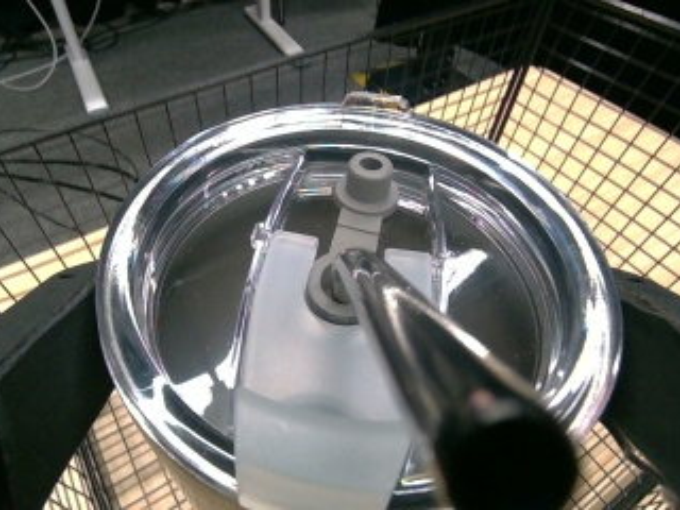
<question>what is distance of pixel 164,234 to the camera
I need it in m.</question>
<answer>0.095 meters</answer>
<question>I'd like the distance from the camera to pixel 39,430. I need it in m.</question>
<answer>0.063 meters</answer>
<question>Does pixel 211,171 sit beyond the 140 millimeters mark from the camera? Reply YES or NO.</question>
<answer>NO</answer>
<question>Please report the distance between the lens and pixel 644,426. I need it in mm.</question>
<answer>75 millimeters</answer>
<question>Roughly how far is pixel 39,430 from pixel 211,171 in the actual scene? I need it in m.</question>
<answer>0.063 meters</answer>
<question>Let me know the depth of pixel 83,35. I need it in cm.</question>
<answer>174.3 centimeters</answer>
